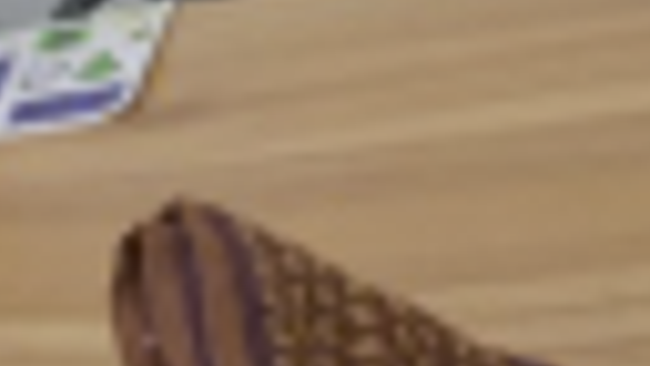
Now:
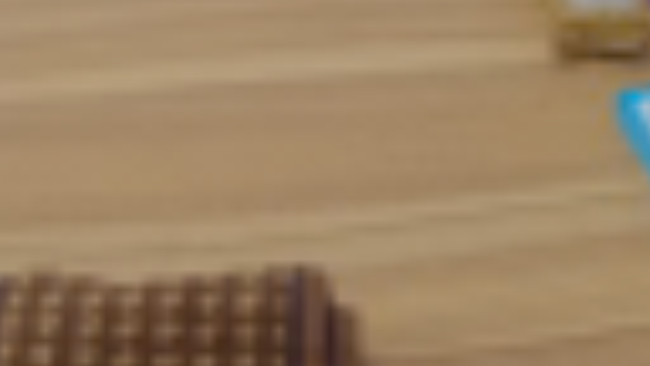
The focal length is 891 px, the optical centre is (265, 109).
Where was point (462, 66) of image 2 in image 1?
out of view
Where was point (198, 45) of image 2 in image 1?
[586, 72]
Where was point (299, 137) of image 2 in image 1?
out of view
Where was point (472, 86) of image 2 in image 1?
out of view
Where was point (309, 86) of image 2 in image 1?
out of view
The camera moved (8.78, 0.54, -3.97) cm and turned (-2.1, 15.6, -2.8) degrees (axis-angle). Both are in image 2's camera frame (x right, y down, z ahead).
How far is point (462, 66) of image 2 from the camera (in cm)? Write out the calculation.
Match in image 1: out of view, so can't triangulate
Depth ≈ 52.1 cm
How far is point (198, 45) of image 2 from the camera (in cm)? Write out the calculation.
Match in image 1: (586, 72)
Lens distortion: too large to triangulate
Depth ≈ 54.7 cm
